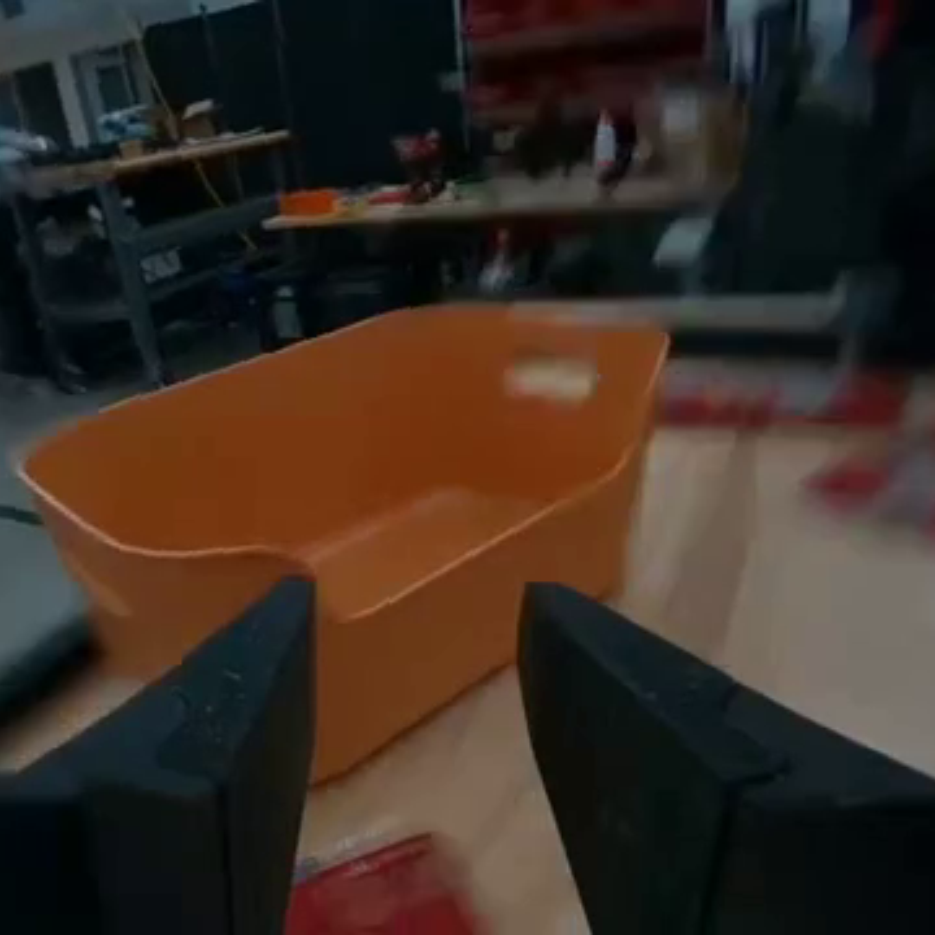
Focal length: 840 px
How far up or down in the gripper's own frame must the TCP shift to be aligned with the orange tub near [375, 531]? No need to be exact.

The TCP, moving up or down in the gripper frame to center on the orange tub near [375, 531], needs to go 15 cm down.

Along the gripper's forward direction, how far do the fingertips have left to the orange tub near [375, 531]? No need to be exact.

Along where the gripper points, the separation between its tips and the orange tub near [375, 531] is 36 cm.

